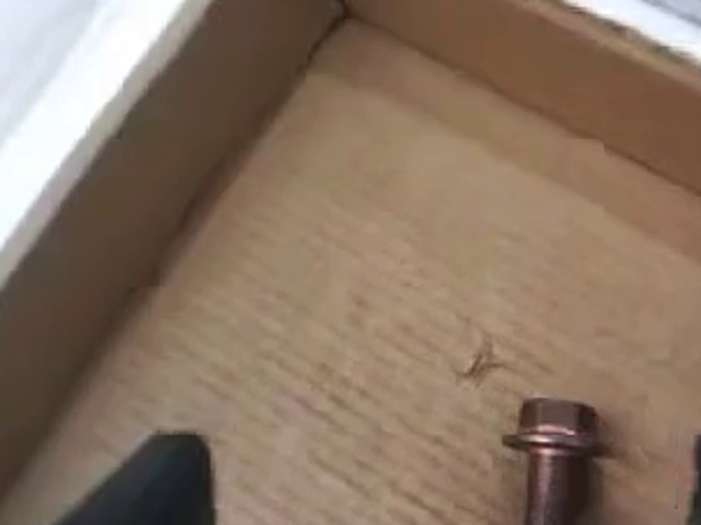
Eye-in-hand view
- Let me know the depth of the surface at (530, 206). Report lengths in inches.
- 9.7 inches
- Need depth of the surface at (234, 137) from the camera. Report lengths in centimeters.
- 26.2 centimeters
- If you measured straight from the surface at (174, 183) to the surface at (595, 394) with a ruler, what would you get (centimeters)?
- 10.2 centimeters
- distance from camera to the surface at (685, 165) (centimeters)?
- 23.1 centimeters
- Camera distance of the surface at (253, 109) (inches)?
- 10.3 inches
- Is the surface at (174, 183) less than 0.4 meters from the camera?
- Yep
